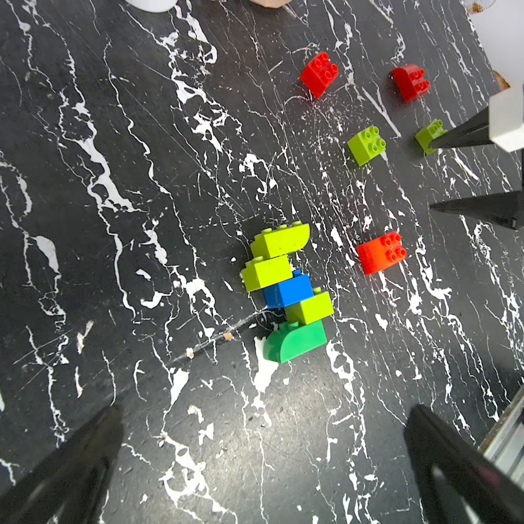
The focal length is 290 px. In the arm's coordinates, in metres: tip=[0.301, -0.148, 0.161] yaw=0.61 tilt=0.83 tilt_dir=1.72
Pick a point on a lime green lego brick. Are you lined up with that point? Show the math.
Lime green lego brick: pixel (277, 243)
Spot straight below the gripper: (183, 373)
Offset right in the picture ≈ 0.064 m
Offset up in the picture ≈ 0.095 m
Picture right, in the arm's axes = (cos(yaw), sin(yaw)) = (cos(0.61), sin(0.61)) = (0.820, 0.573)
Picture up, in the arm's axes = (-sin(yaw), cos(yaw)) = (-0.573, 0.820)
Move = offset right × picture right + offset up × picture up = 0.064 × (0.820, 0.573) + 0.095 × (-0.573, 0.820) = (-0.002, 0.115) m
Goal = tip + move = (0.301, -0.148) + (-0.002, 0.115) = (0.299, -0.033) m
Length of the move = √((-0.002)² + 0.115²) = 0.115 m
Lined up (within 0.02 m)? 0.115 ≥ 0.02, so no
